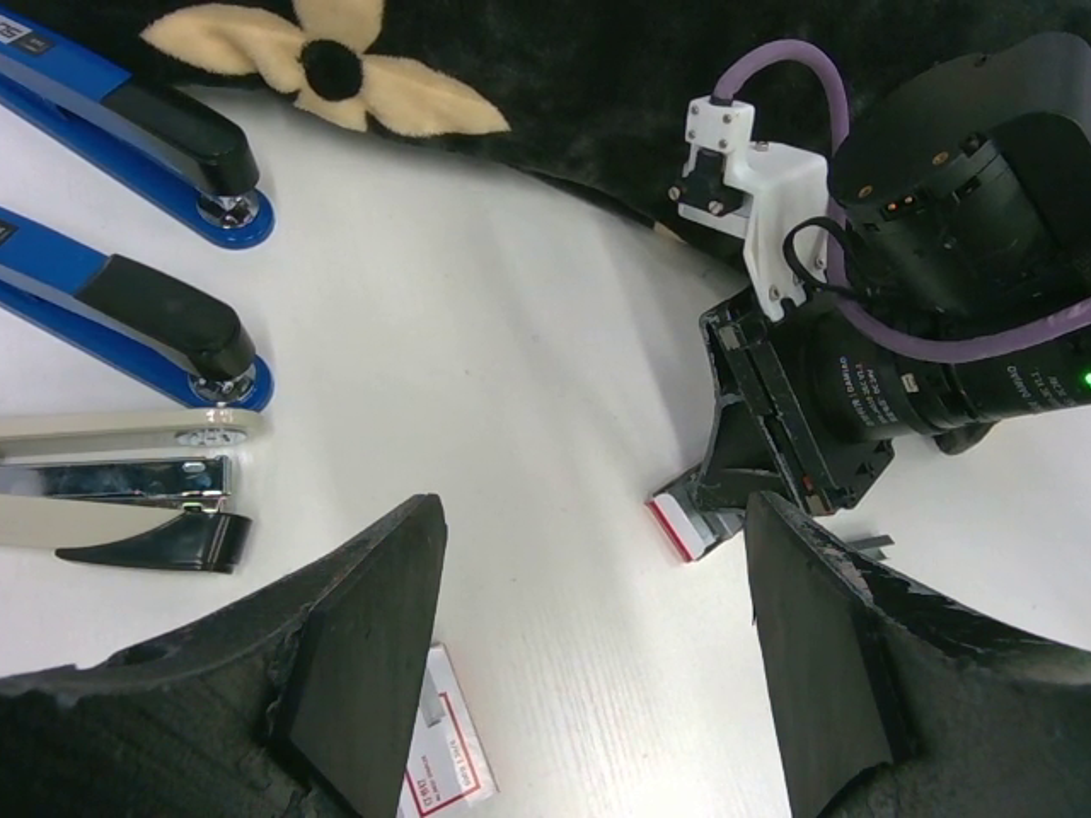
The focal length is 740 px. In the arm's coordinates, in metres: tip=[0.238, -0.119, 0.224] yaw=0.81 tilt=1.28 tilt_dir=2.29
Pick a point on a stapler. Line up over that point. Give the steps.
Stapler: pixel (132, 123)
Spot straight below the gripper: (461, 620)
Offset right in the image ≈ -0.166 m
Offset up in the image ≈ 0.201 m
Image right, in the arm's axes = (cos(yaw), sin(yaw)) = (cos(0.81), sin(0.81)) = (0.689, 0.724)
Image up, in the arm's axes = (-sin(yaw), cos(yaw)) = (-0.724, 0.689)
Move = offset right × image right + offset up × image up = -0.166 × (0.689, 0.724) + 0.201 × (-0.724, 0.689) = (-0.260, 0.018) m
New position = tip + move = (0.238, -0.119) + (-0.260, 0.018) = (-0.022, -0.101) m
Length of the move = √((-0.260)² + 0.018²) = 0.261 m
Lined up before moving (within 0.02 m)? 0.261 ≥ 0.02, so no
